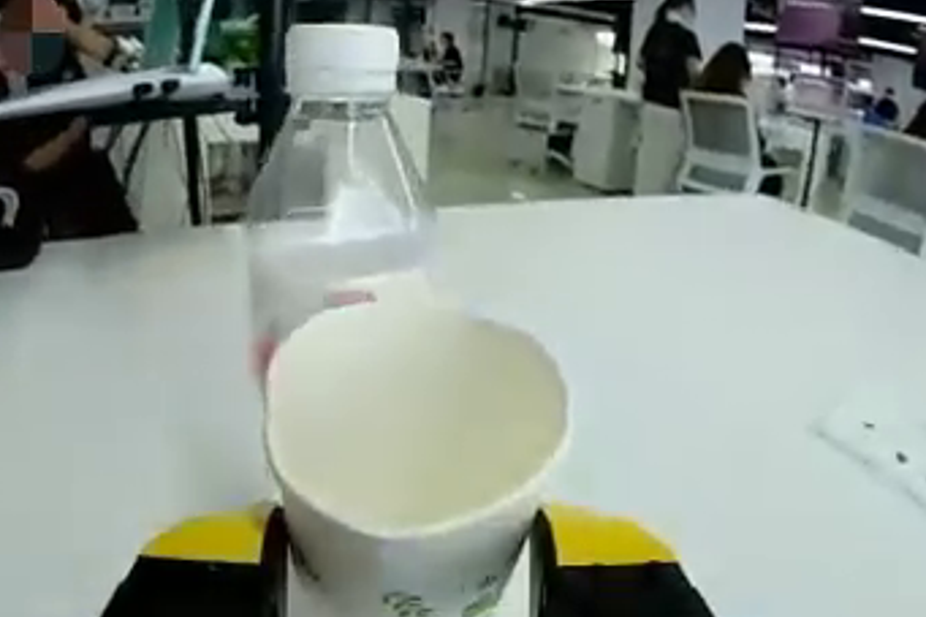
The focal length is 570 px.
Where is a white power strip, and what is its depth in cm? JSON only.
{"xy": [870, 428], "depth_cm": 24.5}
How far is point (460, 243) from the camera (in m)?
0.532
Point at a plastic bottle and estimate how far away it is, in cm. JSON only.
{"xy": [338, 216], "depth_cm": 14.9}
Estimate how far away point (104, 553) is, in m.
0.171
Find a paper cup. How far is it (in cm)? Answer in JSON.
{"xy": [411, 547], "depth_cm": 7.6}
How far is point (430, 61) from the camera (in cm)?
558.5
